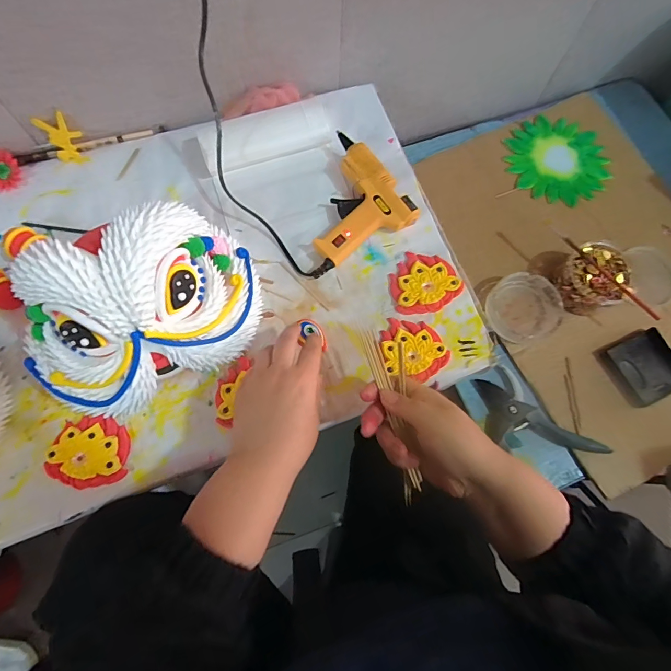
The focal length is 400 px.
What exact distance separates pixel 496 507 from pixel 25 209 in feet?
2.000

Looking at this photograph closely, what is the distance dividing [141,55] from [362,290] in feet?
1.185

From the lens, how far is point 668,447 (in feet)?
1.817

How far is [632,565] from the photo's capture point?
29.2 centimetres

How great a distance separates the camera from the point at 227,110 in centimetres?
53.6

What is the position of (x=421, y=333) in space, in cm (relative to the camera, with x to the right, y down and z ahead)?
(9.5, -0.3, 44.0)

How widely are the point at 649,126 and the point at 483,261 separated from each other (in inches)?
18.35

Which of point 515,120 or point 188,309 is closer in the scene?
point 188,309

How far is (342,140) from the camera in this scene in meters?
0.498

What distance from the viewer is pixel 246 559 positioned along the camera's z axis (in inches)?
11.21

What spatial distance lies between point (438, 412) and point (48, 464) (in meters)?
0.379

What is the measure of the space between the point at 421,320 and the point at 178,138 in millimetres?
391

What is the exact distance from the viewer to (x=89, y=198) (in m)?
0.506

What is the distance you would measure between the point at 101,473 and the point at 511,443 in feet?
1.624

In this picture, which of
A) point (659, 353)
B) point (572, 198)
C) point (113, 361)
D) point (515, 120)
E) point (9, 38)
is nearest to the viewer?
point (113, 361)

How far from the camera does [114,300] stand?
327 mm

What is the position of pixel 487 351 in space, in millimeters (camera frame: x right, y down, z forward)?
(166, 17, 436)

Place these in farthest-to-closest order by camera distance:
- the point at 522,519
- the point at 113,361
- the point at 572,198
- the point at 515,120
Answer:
the point at 515,120, the point at 572,198, the point at 113,361, the point at 522,519

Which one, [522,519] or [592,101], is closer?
[522,519]

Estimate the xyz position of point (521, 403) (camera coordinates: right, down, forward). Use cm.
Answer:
(26.4, 9.6, 56.9)

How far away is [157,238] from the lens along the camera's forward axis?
1.093 feet

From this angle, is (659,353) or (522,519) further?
(659,353)

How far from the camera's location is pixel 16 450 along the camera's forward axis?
1.332 ft
